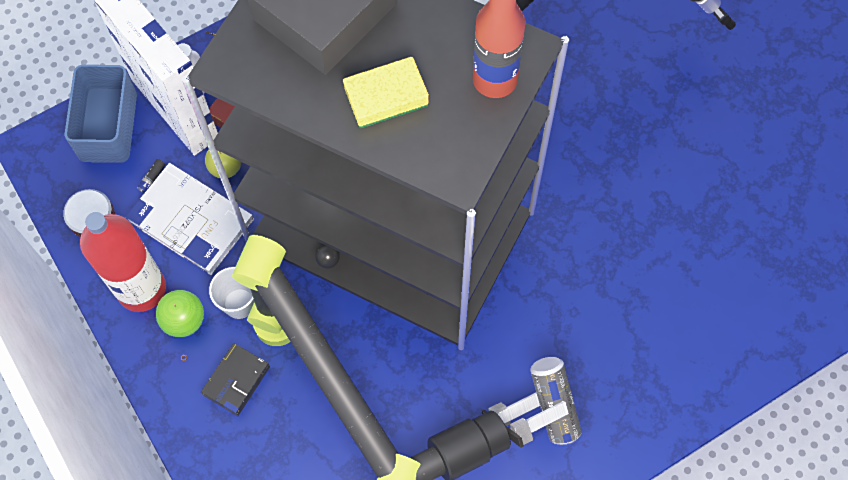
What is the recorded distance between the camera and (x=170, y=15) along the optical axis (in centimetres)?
310.0

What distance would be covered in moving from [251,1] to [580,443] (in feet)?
3.039

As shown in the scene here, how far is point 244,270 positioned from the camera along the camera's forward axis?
1.775 m

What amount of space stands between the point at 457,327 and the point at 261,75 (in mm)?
667

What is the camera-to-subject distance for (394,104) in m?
1.553

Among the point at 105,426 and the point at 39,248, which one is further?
the point at 39,248

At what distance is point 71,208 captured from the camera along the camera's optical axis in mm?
2151

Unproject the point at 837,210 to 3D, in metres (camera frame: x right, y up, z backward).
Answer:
(0.743, 0.053, -2.177)

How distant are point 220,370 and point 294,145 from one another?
0.472 metres

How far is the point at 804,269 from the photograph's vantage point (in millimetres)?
2137

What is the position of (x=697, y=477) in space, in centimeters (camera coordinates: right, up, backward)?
(60.1, -52.1, -266.1)

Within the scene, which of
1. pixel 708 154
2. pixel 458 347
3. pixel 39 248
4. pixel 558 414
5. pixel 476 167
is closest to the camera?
pixel 476 167

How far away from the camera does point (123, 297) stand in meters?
2.047

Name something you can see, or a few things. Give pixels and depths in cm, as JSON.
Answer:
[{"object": "sponge", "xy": [386, 92], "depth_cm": 155.9}, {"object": "can", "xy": [85, 206], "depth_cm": 215.2}]

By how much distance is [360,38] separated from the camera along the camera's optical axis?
1618mm

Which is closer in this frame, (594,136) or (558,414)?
(558,414)

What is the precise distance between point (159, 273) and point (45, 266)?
29.27 inches

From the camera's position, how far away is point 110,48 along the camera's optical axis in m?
3.066
